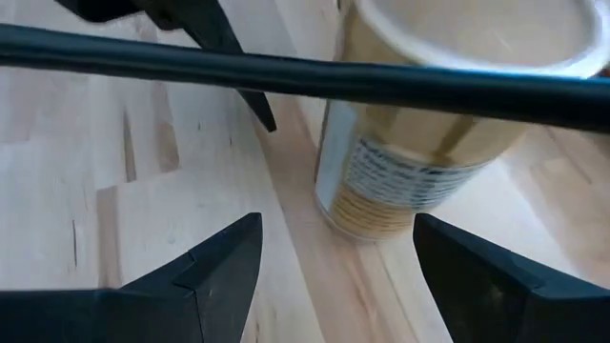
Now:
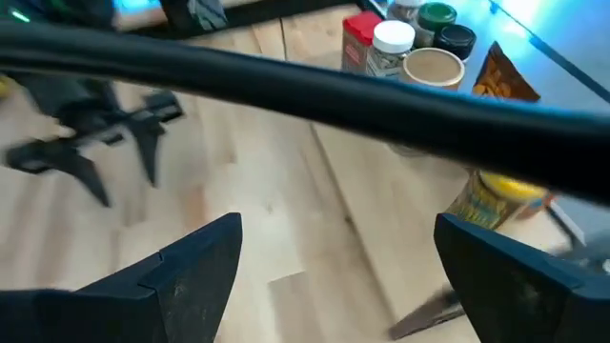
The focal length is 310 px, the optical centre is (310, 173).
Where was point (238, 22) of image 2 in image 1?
out of view
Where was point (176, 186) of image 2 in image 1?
hidden
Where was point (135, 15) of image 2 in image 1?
out of view
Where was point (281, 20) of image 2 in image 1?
out of view
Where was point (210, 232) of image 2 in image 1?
on the gripper
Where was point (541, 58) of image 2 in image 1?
out of view
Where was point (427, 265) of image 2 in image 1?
out of view
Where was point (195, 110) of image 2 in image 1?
out of view
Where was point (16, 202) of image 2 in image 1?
out of view
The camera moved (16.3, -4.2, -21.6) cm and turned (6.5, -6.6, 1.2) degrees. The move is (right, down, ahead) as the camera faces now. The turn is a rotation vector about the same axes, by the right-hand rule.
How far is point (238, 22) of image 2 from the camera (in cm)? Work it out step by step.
Match in image 1: out of view, so can't triangulate
Depth ≈ 61.6 cm
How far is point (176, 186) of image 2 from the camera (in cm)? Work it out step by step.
Match in image 1: hidden, so can't triangulate
Depth ≈ 41.2 cm
